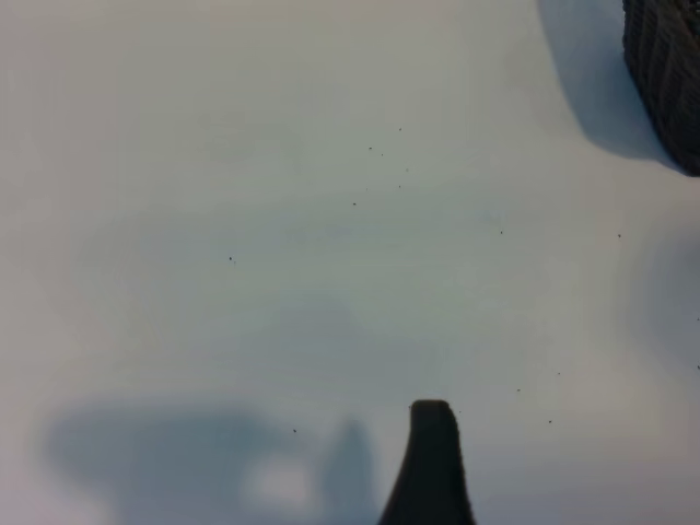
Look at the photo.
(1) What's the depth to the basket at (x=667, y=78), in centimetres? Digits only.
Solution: 39.8
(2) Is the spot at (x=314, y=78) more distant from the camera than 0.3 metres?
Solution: Yes.
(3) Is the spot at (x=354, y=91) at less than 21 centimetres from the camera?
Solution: No.
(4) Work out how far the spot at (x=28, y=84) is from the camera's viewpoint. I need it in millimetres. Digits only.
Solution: 437
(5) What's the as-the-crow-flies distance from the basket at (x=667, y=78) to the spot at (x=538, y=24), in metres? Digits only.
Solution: 0.134
